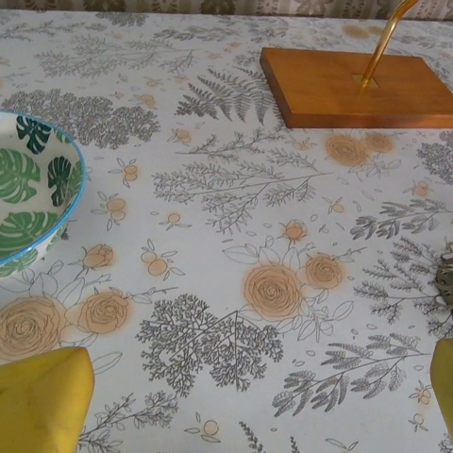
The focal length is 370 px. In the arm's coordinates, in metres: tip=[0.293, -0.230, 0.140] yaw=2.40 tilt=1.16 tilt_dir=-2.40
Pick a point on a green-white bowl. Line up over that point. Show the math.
Green-white bowl: at (17, 175)
Where the gripper would land: (214, 446)
Gap right in the picture ~ -0.145 m
Gap up in the picture ~ 0.151 m
Picture right, in the arm's axes = (cos(yaw), sin(yaw)) = (cos(2.40), sin(2.40)) = (-0.737, 0.675)
Picture up, in the arm's axes = (-sin(yaw), cos(yaw)) = (-0.675, -0.737)
Move = gap right * picture right + gap up * picture up = -0.145 * (-0.737, 0.675) + 0.151 * (-0.675, -0.737) = (0.005, -0.209) m
Target = tip + move = (0.293, -0.230) + (0.005, -0.209) = (0.298, -0.439) m
Length of the move = sqrt(0.005**2 + (-0.209)**2) = 0.209 m
Lined up before moving (within 0.02 m)? 0.209 >= 0.02, so no
